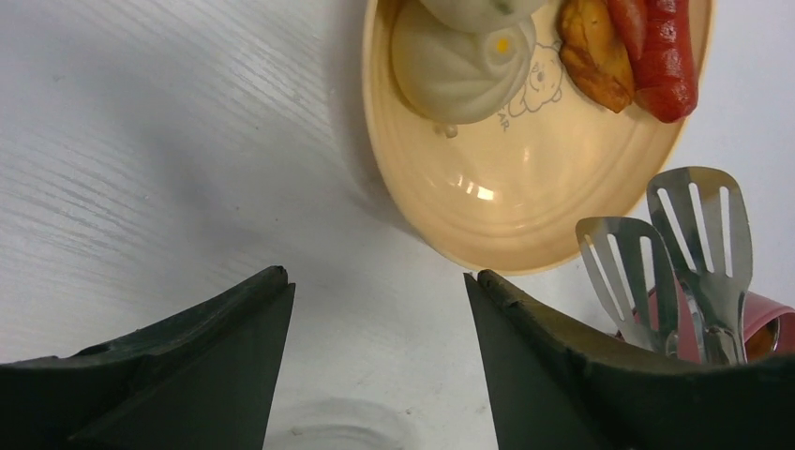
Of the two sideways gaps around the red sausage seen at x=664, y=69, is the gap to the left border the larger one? yes
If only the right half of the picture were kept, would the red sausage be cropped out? no
